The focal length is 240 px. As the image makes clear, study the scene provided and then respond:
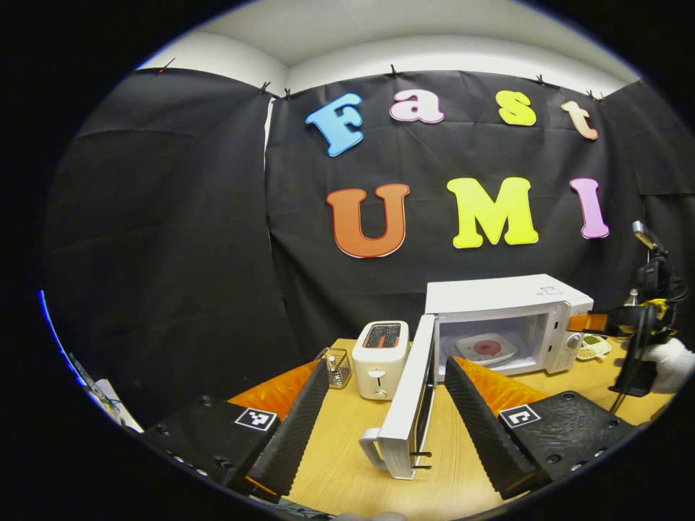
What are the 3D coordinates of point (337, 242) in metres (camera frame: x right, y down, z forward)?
(-0.037, -0.074, 0.847)

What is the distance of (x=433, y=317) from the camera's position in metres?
0.409

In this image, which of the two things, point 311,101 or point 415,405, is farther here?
point 311,101

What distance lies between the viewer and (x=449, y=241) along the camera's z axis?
73.8cm

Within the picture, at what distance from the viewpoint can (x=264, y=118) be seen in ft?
2.652

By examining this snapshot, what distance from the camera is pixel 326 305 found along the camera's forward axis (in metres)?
0.888

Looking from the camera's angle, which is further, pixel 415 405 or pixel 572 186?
pixel 572 186

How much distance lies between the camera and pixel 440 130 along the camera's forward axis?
2.307 feet

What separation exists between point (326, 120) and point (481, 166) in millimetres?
669

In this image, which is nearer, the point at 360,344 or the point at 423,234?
the point at 360,344

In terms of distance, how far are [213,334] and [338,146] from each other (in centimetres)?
91.4

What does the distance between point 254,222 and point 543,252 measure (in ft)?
3.556

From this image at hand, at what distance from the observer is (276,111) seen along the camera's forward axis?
870 mm

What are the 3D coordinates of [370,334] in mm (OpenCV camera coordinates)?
(50, 205, 534)

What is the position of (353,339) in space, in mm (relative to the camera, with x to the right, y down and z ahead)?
(15, 354, 875)

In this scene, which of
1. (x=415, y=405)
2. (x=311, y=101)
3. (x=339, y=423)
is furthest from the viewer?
(x=311, y=101)

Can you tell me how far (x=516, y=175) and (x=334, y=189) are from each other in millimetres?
701

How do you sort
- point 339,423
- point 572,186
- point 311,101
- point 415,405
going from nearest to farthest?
point 415,405 < point 339,423 < point 572,186 < point 311,101

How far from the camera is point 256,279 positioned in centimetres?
81.4

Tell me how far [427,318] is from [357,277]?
0.439 metres

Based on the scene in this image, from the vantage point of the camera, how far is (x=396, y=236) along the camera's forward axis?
787mm

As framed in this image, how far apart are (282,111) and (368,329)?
1126 millimetres

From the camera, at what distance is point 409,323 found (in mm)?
792
